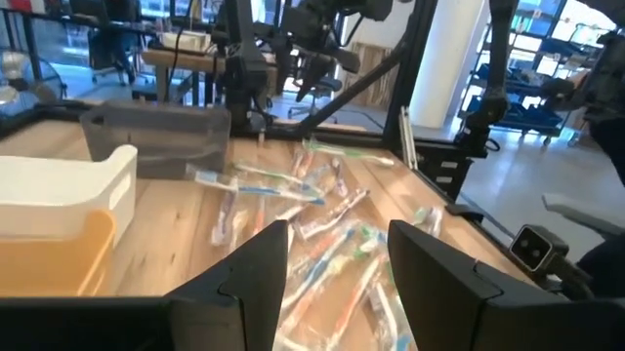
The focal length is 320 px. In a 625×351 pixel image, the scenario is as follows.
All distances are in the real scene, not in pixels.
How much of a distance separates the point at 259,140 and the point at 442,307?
632mm

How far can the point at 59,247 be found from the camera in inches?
9.46

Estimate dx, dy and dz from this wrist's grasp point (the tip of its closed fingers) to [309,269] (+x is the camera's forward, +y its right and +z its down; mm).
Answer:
(215, -16, 75)

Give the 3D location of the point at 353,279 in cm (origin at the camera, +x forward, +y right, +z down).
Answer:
(32.3, 3.9, 10.3)

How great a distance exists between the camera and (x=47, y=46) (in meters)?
3.209

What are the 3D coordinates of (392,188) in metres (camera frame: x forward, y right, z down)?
(0.563, 0.138, 0.018)

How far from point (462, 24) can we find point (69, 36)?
4.297 metres

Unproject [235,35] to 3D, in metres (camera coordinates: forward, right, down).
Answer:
(0.609, -0.152, -0.277)

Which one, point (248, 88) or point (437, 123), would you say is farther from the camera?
point (437, 123)

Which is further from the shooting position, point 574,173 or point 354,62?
point 574,173

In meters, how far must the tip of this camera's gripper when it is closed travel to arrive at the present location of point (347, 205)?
0.360

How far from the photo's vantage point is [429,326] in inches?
3.07

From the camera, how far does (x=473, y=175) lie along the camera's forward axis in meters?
3.254

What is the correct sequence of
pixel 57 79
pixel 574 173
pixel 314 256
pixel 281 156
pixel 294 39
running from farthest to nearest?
pixel 574 173 → pixel 57 79 → pixel 281 156 → pixel 294 39 → pixel 314 256

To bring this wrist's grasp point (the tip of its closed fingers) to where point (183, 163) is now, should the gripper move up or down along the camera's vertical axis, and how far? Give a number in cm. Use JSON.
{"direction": "up", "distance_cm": 4.3}

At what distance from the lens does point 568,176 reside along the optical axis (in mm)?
3686

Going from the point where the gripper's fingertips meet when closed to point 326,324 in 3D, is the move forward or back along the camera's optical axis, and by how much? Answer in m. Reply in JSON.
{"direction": "forward", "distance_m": 0.159}

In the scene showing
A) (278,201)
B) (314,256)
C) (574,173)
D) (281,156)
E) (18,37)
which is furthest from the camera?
(574,173)

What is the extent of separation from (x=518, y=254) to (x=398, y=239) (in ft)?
1.282

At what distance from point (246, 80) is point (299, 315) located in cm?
48.2

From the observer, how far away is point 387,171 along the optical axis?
2.088 ft

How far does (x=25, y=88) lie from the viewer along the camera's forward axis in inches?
98.21

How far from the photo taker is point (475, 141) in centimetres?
80.9

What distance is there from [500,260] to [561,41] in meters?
5.564

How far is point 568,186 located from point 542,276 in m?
3.865

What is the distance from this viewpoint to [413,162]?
686mm

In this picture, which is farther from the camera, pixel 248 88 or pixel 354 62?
pixel 248 88
